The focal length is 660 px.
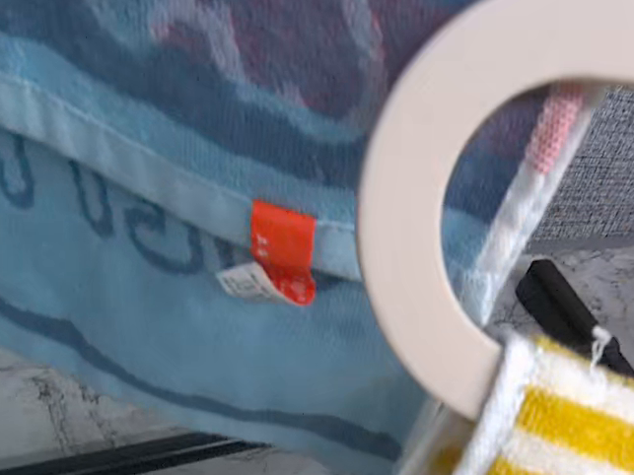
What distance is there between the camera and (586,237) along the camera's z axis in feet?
2.572

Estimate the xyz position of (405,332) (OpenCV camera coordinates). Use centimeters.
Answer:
(1.7, 1.7, 12.2)

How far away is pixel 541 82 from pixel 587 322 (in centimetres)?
53.8

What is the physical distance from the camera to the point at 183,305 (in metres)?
0.233

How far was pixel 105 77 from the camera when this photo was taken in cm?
20.6

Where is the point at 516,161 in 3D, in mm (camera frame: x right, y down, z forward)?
(41, -14, 132)

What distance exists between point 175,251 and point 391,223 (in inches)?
4.65

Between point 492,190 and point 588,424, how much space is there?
49mm

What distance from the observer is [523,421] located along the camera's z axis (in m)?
0.118

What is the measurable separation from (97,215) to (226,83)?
7.2 cm

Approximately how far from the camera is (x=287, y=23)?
6.84 inches

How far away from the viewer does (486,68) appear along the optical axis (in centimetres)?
11.7

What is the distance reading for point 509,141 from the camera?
13.1cm

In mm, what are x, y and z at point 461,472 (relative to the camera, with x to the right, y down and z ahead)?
(29, 43, 122)

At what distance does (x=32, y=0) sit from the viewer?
0.677ft

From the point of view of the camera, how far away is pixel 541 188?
0.434 feet

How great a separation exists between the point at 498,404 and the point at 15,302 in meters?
0.201
